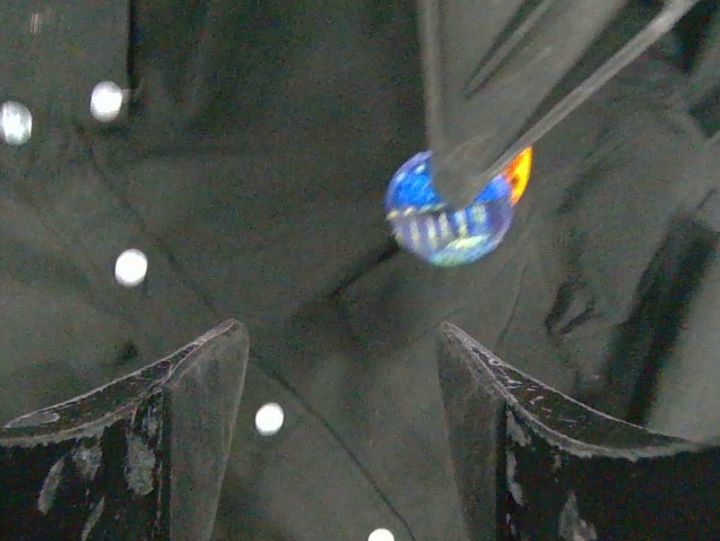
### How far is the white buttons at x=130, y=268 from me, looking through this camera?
about 0.204 metres

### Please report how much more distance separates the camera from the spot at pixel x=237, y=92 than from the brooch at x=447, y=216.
about 0.041 metres

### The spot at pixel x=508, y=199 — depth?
about 0.165 metres

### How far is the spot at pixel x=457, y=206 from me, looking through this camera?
about 0.164 metres

